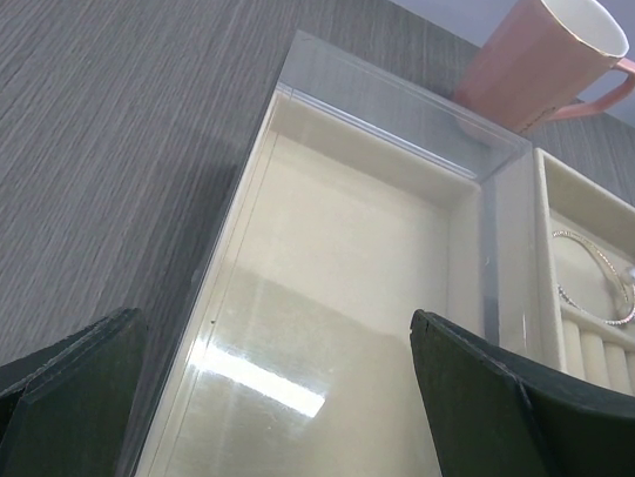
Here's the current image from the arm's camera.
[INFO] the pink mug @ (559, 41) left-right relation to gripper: right
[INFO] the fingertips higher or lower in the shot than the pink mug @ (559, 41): lower
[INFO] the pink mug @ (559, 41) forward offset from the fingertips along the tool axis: 229 millimeters
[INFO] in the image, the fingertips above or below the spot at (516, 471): above
